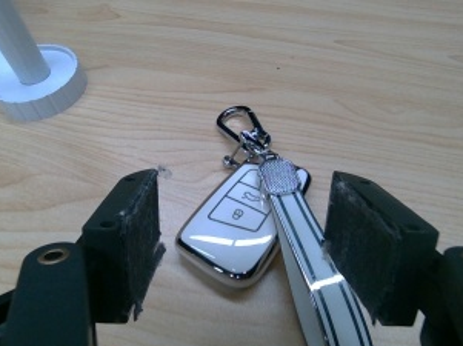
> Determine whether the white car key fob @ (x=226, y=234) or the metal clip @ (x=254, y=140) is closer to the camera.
The white car key fob, it seems.
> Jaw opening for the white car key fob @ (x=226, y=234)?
Something like 4.0cm.
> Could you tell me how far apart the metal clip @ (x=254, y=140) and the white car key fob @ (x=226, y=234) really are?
That's roughly 6.2cm.
